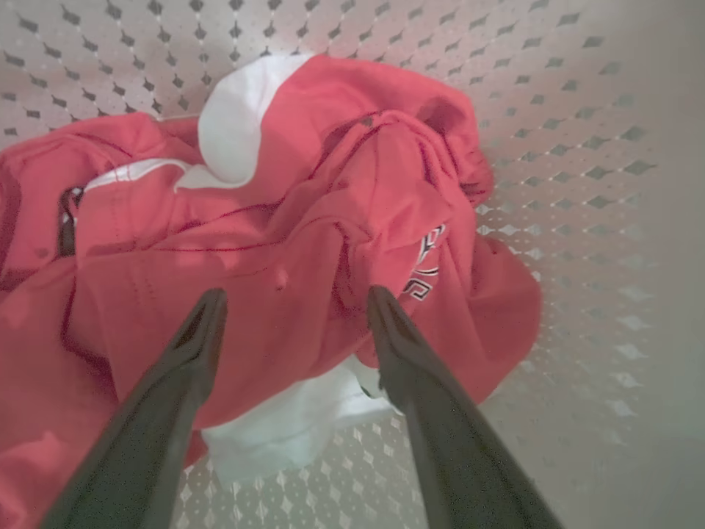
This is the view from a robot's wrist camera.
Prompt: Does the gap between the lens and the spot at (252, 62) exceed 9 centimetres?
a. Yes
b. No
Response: a

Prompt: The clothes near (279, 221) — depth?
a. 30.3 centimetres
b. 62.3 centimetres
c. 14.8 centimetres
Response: c

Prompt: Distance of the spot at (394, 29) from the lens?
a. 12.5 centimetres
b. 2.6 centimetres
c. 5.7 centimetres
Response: a

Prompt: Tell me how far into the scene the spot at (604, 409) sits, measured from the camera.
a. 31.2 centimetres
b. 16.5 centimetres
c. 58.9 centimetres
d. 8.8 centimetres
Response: b

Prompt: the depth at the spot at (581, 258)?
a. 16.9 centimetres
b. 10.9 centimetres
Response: a

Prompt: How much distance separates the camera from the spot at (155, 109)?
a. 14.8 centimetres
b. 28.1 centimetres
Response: a

